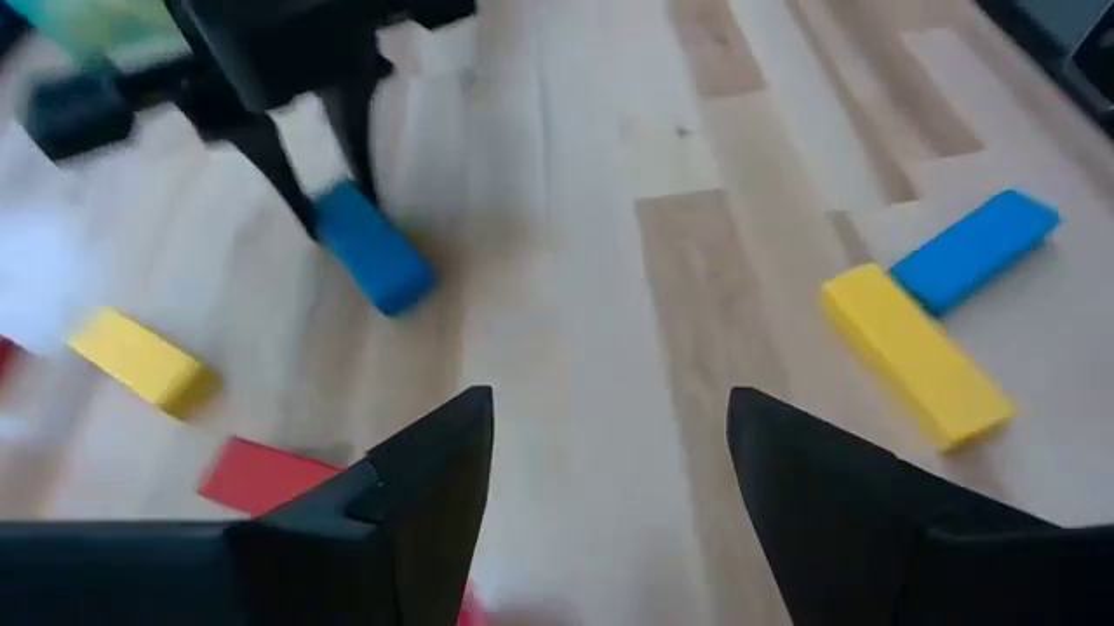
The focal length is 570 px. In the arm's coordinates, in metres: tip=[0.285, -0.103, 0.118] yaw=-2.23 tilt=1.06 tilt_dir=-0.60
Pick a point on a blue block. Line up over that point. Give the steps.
Blue block: pixel (987, 240)
Going straight down, the gripper lands at: (628, 579)
Error right in the image ≈ 0.157 m
Error up in the image ≈ 0.117 m
Image right, in the arm's axes = (cos(yaw), sin(yaw)) = (cos(-2.23), sin(-2.23)) = (-0.612, -0.790)
Image up, in the arm's axes = (-sin(yaw), cos(yaw)) = (0.790, -0.612)
Move = error right × image right + error up × image up = 0.157 × (-0.612, -0.790) + 0.117 × (0.790, -0.612) = (-0.004, -0.196) m
Target = tip + move = (0.285, -0.103) + (-0.004, -0.196) = (0.281, -0.299) m
Distance to move = √((-0.004)² + (-0.196)²) = 0.196 m
Already lined up (within 0.02 m)? 0.196 ≥ 0.02, so no
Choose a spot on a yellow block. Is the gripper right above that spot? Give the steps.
Yellow block: pixel (899, 339)
Going straight down, the gripper lands at: (628, 579)
Error right in the image ≈ 0.108 m
Error up in the image ≈ 0.073 m
Image right, in the arm's axes = (cos(yaw), sin(yaw)) = (cos(-2.23), sin(-2.23)) = (-0.612, -0.790)
Image up, in the arm's axes = (-sin(yaw), cos(yaw)) = (0.790, -0.612)
Move = error right × image right + error up × image up = 0.108 × (-0.612, -0.790) + 0.073 × (0.790, -0.612) = (-0.008, -0.130) m
Target = tip + move = (0.285, -0.103) + (-0.008, -0.130) = (0.277, -0.233) m
Distance to move = √((-0.008)² + (-0.130)²) = 0.130 m
Lined up (within 0.02 m)? 0.130 ≥ 0.02, so no
